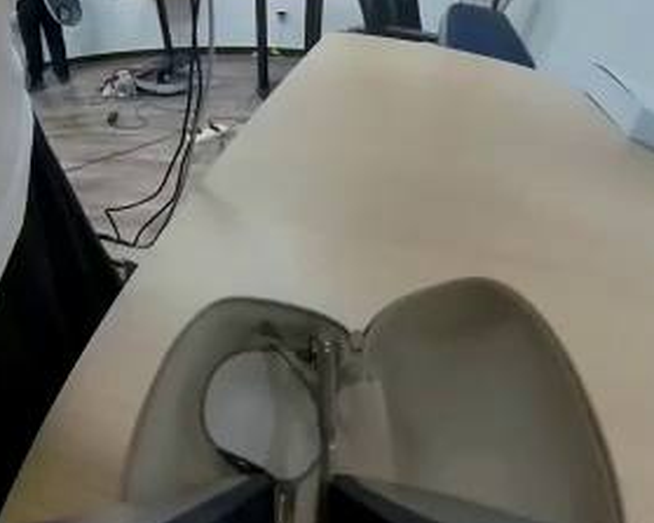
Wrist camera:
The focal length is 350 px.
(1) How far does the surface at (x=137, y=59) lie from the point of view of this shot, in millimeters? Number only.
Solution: 3101
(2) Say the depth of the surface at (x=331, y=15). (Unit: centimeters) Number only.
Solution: 267.3
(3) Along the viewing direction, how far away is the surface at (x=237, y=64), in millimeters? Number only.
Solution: 2959
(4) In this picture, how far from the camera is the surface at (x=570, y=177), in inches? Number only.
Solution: 13.5
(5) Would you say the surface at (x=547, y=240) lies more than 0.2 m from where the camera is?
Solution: yes
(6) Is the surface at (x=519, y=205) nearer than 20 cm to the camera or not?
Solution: no
